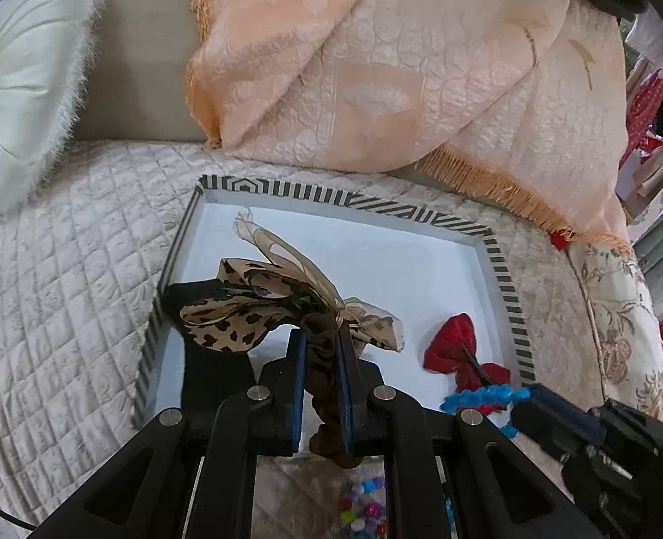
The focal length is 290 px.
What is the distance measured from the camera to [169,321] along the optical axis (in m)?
0.191

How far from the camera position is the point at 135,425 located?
12.4 centimetres

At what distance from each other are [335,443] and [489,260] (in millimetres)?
283

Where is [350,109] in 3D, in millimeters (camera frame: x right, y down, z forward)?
(23, -182, 289)

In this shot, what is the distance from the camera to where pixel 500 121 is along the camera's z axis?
27.7 centimetres

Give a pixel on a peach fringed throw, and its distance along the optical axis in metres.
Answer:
(391, 71), 0.254 metres

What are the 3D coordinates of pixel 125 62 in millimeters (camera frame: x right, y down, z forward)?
(-277, -288, 235)

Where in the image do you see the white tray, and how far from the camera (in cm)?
(391,265), 27.9 cm

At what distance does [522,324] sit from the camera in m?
0.241

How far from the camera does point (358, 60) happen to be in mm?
251

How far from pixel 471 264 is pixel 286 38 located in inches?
12.67

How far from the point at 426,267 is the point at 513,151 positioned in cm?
21.8

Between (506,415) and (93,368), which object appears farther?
(506,415)

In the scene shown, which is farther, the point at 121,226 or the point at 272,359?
the point at 121,226

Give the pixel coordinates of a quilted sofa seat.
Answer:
[68,293]

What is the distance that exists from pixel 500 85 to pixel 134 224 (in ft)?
1.416

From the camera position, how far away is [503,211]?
0.412m

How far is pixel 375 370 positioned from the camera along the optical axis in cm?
9.3

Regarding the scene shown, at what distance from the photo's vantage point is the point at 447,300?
0.899 ft

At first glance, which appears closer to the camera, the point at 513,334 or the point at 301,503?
the point at 301,503

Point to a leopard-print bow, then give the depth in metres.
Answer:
(248, 312), 0.113 metres
